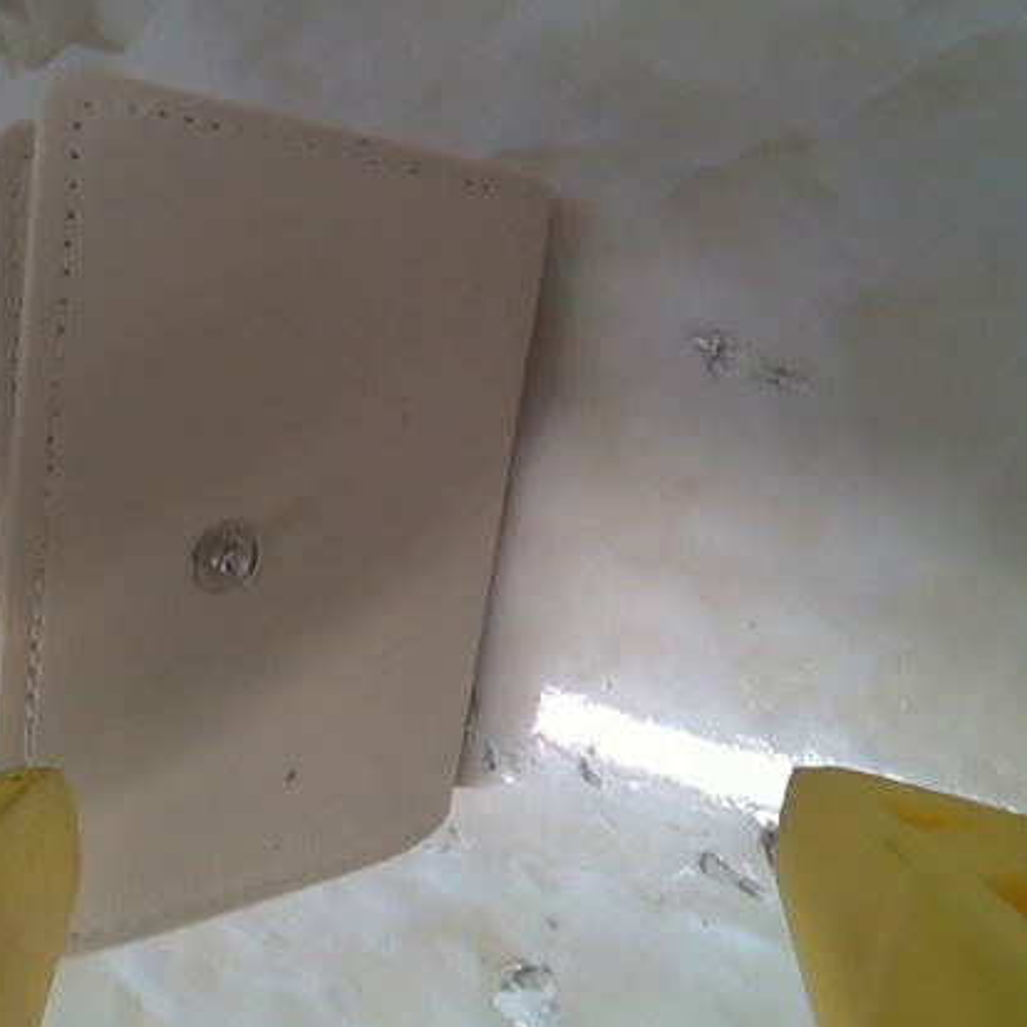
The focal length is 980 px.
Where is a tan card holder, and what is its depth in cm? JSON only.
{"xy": [259, 318], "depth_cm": 11.5}
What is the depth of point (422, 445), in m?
0.137
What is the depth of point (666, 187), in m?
0.140
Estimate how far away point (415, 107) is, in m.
0.160
